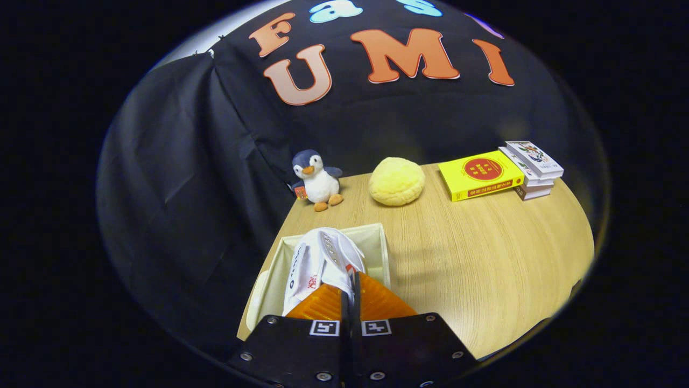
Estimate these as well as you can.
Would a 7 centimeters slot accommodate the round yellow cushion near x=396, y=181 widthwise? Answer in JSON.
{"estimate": false}

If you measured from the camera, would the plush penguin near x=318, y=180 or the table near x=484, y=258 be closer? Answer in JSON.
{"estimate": "table"}

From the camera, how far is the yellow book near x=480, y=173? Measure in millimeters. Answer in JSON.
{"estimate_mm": 437}

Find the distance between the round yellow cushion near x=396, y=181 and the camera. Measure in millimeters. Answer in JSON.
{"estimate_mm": 458}

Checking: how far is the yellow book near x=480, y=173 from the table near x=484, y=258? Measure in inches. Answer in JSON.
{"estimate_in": 11.9}

